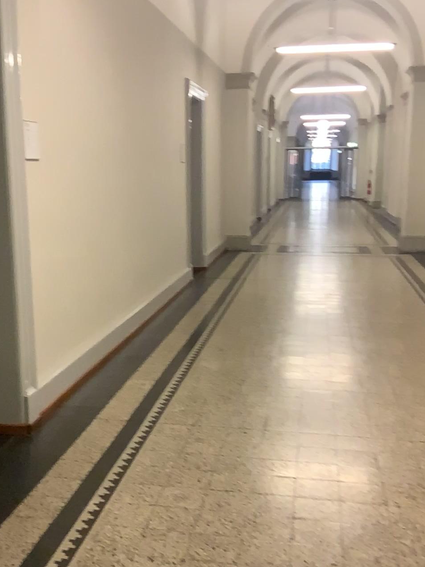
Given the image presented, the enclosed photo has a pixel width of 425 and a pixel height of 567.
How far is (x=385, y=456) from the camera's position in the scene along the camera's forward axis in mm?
3710

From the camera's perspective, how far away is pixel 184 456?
12.1 feet

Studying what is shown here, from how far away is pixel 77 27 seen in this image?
475cm

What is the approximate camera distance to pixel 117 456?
12.0 ft

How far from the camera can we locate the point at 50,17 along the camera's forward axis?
430cm

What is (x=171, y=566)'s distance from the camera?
2647 mm

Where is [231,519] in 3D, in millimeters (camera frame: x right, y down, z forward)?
(81, 1006, 3019)

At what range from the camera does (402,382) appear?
4899 mm

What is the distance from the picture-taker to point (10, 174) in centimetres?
373

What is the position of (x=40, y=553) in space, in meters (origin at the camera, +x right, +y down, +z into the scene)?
(-0.66, 1.04, 2.70)

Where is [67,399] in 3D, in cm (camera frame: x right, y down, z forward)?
(-94, 75, 454)

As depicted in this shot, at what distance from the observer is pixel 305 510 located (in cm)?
311
